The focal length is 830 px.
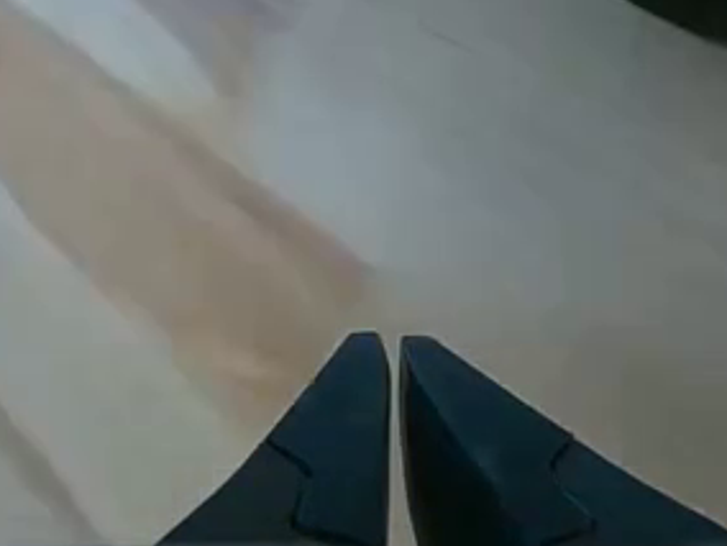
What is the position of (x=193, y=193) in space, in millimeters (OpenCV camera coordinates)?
(-37, -17, 179)

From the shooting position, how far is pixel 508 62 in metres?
0.140

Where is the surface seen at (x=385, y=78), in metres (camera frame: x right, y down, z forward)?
(0.004, -0.036, 0.153)

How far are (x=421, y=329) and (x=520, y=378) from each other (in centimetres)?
2.0

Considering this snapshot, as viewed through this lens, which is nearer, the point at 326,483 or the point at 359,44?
the point at 326,483

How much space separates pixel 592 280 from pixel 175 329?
0.300 feet

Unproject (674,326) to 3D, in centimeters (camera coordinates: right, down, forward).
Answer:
(4.5, 0.8, 12.4)

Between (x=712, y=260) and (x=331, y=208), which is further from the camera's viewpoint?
(x=331, y=208)

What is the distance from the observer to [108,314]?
19.1 centimetres

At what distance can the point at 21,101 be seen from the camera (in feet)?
0.708

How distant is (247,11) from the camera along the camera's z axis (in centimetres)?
17.3

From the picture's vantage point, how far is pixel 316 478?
6.8 centimetres

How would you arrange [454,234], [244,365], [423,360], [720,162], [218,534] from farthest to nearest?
[244,365] → [454,234] → [720,162] → [423,360] → [218,534]

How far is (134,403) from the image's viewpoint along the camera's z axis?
7.29 inches

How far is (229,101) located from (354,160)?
0.119 feet

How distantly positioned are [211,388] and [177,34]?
79 millimetres

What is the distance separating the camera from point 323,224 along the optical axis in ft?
0.523

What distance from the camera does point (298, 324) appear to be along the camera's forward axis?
6.34 inches

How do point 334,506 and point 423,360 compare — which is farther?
point 423,360

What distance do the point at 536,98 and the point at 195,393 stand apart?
0.301 feet

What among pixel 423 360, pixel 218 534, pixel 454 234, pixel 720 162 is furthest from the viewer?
pixel 454 234

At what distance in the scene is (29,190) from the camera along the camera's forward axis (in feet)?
0.693
